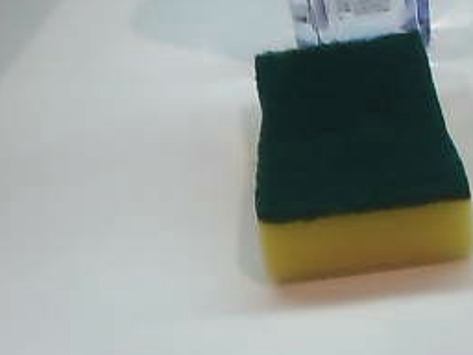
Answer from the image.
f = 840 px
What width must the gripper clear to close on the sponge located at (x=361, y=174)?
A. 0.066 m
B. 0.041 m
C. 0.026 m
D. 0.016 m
A. 0.066 m
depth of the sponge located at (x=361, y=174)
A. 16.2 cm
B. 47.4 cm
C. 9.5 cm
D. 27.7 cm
D. 27.7 cm
